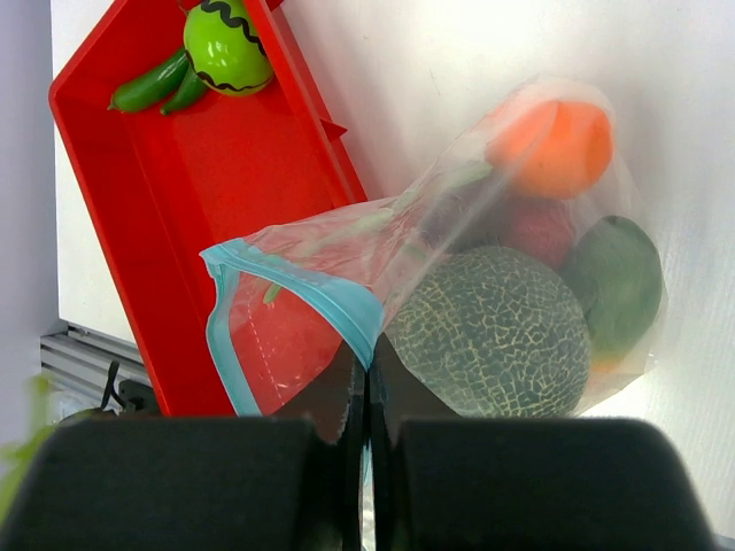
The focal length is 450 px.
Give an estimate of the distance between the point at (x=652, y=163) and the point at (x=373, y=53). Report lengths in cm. Approx. 24.2 centimeters.
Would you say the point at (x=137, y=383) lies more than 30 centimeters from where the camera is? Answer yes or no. Yes.
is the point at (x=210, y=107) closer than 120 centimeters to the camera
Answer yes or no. Yes.
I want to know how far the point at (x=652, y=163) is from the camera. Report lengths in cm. Approx. 30.6 centimeters.
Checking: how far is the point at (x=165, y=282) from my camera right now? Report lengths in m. Approx. 0.505 meters.
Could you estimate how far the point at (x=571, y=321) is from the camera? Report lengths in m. Approx. 0.220 meters.
